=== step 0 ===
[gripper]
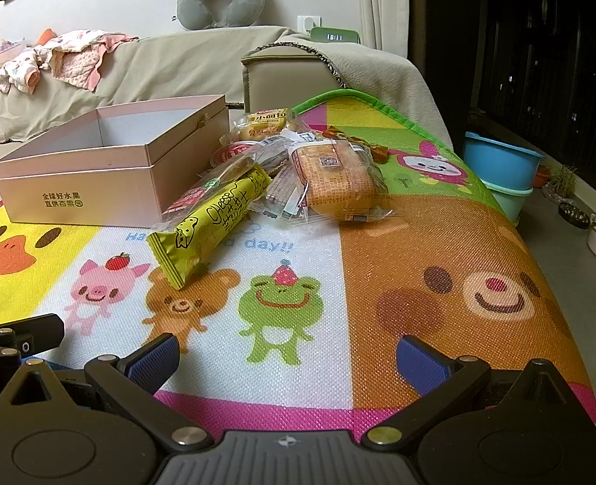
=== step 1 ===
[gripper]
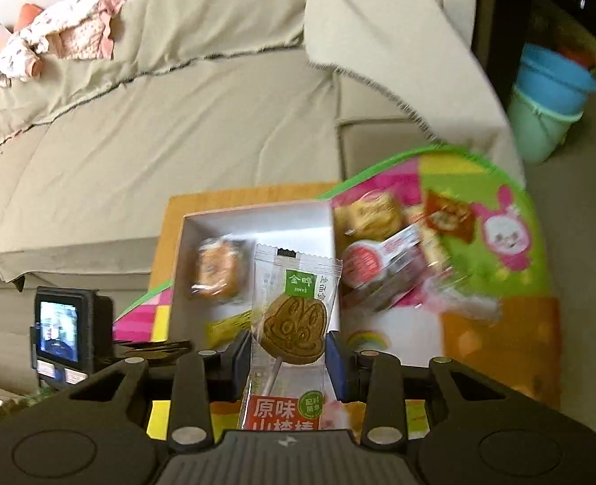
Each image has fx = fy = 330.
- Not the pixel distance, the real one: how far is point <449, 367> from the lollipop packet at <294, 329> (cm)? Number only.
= 6.7
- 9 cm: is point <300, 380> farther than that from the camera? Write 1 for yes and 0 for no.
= 1
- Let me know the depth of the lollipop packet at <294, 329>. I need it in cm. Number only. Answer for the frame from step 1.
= 13.0
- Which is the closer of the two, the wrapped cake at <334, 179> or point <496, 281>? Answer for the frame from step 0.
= point <496, 281>
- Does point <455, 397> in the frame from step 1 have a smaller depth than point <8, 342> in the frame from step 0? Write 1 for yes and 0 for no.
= 1
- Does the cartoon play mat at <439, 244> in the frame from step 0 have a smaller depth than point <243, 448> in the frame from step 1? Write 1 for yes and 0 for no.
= 0
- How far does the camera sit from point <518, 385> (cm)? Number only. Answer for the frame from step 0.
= 6.4
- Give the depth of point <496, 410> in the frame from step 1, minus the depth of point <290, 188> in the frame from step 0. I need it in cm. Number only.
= -20.3
